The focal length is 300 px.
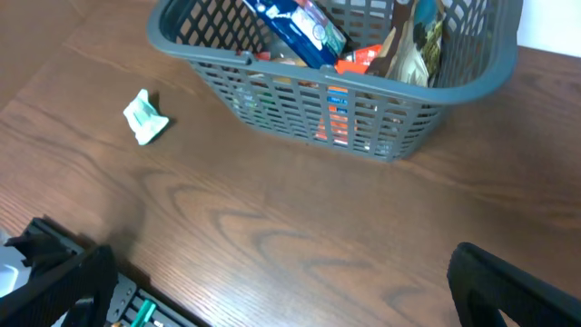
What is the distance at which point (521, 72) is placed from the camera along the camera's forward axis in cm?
57.4

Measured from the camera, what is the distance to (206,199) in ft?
1.896

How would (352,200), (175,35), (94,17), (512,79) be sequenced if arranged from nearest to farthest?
(175,35)
(352,200)
(512,79)
(94,17)

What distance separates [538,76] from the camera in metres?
0.564

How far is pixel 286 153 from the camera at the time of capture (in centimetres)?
58.8

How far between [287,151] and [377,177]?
179 mm

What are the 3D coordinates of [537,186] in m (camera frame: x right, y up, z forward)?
(0.418, -0.041, 0.487)

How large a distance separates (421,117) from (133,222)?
55.1 cm

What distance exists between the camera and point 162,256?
0.549 m

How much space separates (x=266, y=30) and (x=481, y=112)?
1.511 ft

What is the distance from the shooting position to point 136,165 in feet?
2.086

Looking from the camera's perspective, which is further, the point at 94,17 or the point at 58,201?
the point at 94,17

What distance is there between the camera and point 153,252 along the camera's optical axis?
1.817ft

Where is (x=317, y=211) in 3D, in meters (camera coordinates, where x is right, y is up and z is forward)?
(0.053, -0.088, 0.533)

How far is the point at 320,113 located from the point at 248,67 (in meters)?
0.140

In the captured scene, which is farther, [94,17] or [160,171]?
[94,17]

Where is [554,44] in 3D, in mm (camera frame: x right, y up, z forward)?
(519, 230, 569)

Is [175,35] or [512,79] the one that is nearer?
[175,35]

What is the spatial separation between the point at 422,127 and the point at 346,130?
116 millimetres

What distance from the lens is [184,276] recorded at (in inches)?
20.78

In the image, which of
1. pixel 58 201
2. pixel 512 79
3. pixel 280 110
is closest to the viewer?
pixel 280 110

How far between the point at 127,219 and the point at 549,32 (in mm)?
896

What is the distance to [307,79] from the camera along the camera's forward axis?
0.323 metres
